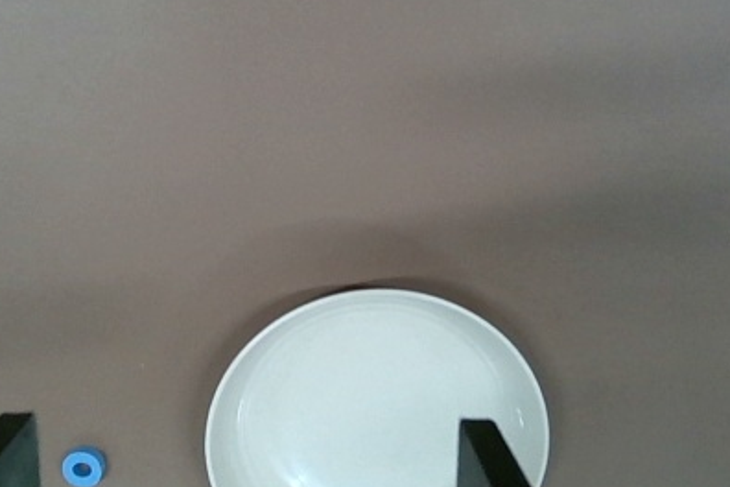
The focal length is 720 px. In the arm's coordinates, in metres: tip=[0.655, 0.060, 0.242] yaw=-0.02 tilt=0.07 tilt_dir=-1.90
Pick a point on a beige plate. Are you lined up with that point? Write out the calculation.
Beige plate: at (376, 441)
Spot straight below the gripper: (287, 200)
Offset right in the image: about 0.052 m
Offset up in the image: about -0.151 m
Image right, in the arm's axes = (cos(yaw), sin(yaw)) = (cos(-0.02), sin(-0.02)) = (1.000, -0.020)
Image up, in the arm's axes = (-sin(yaw), cos(yaw)) = (0.020, 1.000)
Move = offset right * image right + offset up * image up = 0.052 * (1.000, -0.020) + (-0.151) * (0.020, 1.000) = (0.049, -0.152) m
Goal = tip + move = (0.655, 0.060) + (0.049, -0.152) = (0.704, -0.092) m
Distance to move = sqrt(0.049^2 + (-0.152)^2) = 0.160 m
Lined up (within 0.02 m)? 0.160 >= 0.02, so no
